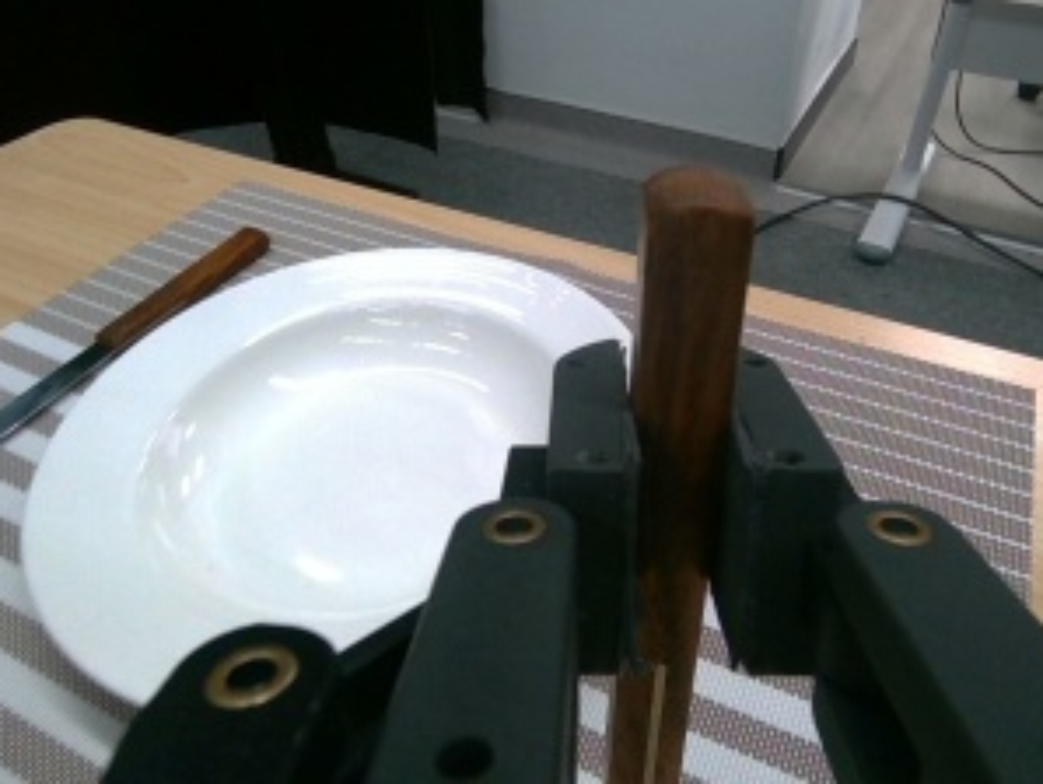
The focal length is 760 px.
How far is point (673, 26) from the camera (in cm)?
165.9
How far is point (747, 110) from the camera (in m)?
1.704
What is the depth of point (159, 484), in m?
0.263
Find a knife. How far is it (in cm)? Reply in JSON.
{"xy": [225, 260], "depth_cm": 38.4}
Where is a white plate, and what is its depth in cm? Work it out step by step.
Position in the image: (278, 449)
Edge pixels: (102, 680), (452, 252)
Span in pixels = √((452 − 102)² + (680 − 252)²) = 553 px
True span ≈ 20.6 cm
Distance from the camera = focal length × true span / span in pixels = 760 × 20.6 / 553 = 28.3 cm
